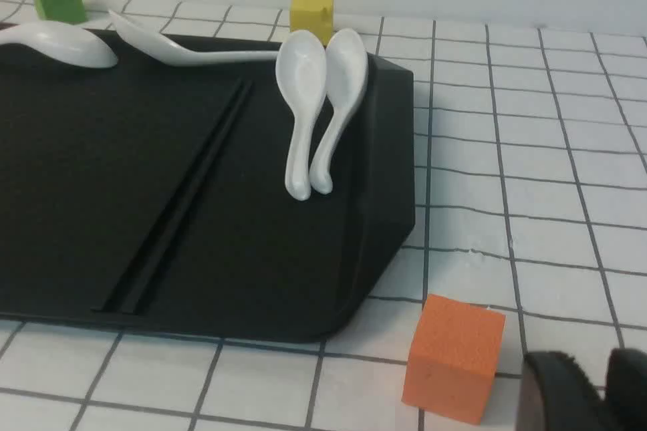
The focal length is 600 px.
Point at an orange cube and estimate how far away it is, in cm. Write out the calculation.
Location: (452, 364)
Edges: (438, 414), (467, 303)
Size in pixels = √((467 - 438)² + (414 - 303)²) = 115 px
Actual size ≈ 4.8 cm
Distance = focal length × actual size / size in pixels = 600 × 4.8 / 115 = 25.0 cm
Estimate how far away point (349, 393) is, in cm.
26.4
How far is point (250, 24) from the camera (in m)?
0.53
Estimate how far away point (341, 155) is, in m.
0.39
